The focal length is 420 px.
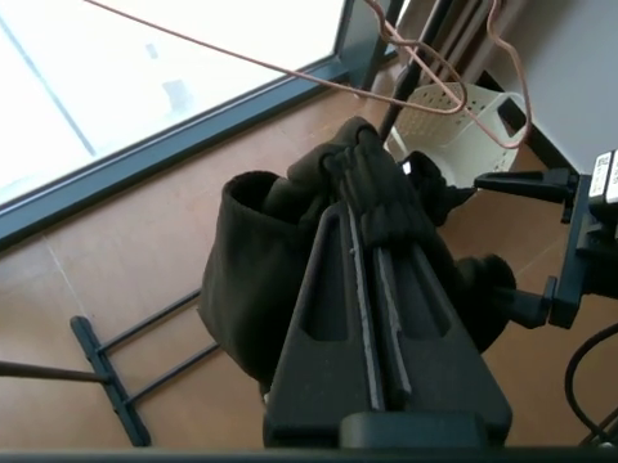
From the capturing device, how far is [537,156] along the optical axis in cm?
156.5

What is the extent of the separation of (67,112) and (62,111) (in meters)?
0.014

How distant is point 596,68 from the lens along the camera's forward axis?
47.47 inches

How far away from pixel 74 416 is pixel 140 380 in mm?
187

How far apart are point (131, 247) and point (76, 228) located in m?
0.187

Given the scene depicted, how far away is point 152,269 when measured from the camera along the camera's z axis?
1321 millimetres

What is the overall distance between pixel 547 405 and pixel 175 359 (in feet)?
3.708

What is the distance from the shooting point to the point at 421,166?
111.2cm

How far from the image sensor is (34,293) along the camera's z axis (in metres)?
1.267

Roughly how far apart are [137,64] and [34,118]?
323 millimetres

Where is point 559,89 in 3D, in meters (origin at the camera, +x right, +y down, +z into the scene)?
(0.832, -0.473, 1.349)

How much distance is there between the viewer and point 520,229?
4.873 ft

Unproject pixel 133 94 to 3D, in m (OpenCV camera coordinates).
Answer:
(-0.544, -0.427, 1.331)

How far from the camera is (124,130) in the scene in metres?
1.423

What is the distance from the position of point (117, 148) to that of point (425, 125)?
105.0 centimetres

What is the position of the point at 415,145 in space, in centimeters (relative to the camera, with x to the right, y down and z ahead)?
(38.8, -31.2, 151.4)

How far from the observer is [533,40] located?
131.6 cm

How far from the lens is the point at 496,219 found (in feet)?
4.899
